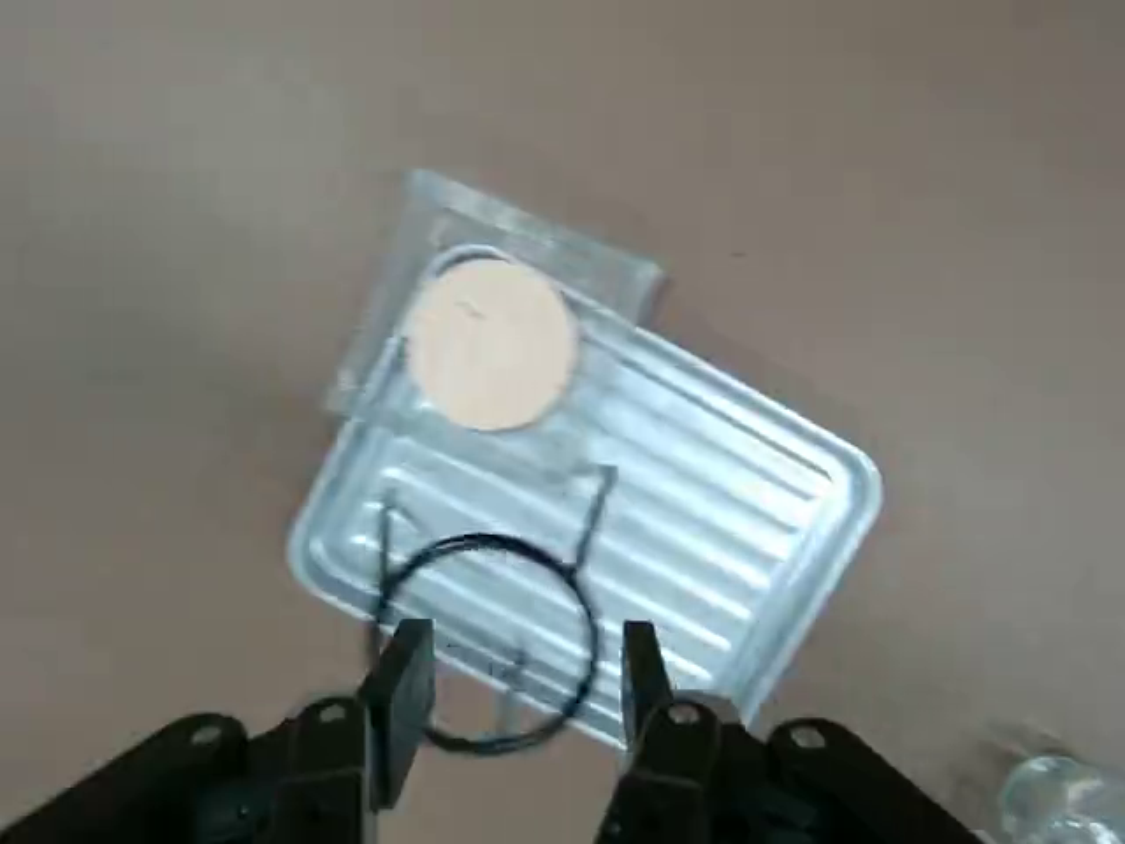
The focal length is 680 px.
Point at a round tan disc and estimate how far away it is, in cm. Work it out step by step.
Pixel: (487, 341)
Opposite edges: (491, 259), (491, 431)
Apparent span = 431 - 259 = 172 px
Real span: about 8.4 cm
Distance from the camera = focal length * real span / apparent span = 680 * 8.4 / 172 = 33.2 cm
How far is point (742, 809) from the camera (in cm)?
9.6
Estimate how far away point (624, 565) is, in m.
0.359
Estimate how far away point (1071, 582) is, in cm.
36.7
